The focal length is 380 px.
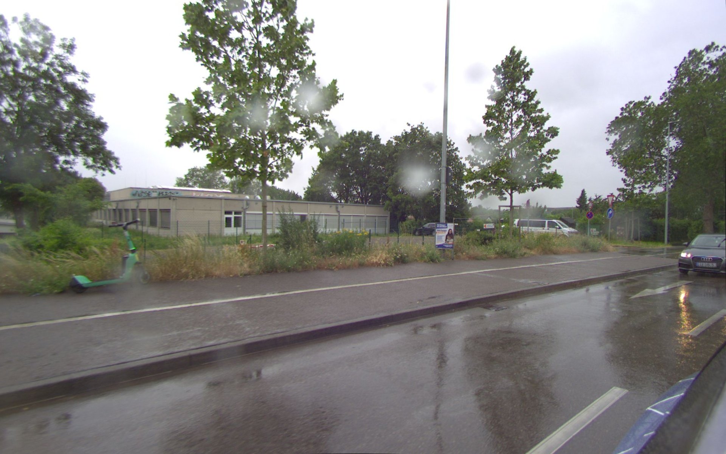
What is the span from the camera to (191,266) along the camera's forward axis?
8.02 m

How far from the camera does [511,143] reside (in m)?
18.3

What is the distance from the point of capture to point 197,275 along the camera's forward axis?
7.99m

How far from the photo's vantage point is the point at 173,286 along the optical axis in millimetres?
6959

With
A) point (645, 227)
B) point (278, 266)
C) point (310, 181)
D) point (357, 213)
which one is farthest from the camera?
point (310, 181)

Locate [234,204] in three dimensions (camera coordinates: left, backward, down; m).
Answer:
(13.19, -40.02, -1.87)

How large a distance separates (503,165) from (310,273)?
1146 cm

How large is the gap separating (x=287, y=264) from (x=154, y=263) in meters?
2.94

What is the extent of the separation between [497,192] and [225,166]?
13072 mm

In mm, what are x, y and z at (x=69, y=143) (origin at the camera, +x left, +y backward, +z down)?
(21864, -28386, -5732)

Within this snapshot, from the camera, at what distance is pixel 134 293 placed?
21.0 ft

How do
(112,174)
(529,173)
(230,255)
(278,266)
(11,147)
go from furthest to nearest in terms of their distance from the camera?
(112,174)
(11,147)
(529,173)
(278,266)
(230,255)

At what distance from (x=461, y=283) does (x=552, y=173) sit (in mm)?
9918

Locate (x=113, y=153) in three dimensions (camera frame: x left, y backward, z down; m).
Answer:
(20.57, -31.52, -5.62)

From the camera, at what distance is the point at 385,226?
5553 cm

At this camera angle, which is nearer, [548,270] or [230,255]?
[230,255]

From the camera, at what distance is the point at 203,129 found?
879 cm

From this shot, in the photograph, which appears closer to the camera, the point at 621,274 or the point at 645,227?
the point at 621,274

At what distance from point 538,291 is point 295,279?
5.48 meters

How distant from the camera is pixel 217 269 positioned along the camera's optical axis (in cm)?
837

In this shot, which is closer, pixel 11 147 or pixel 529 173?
pixel 529 173

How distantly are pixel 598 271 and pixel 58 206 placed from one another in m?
23.3

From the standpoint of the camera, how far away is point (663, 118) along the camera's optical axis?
35.7 meters
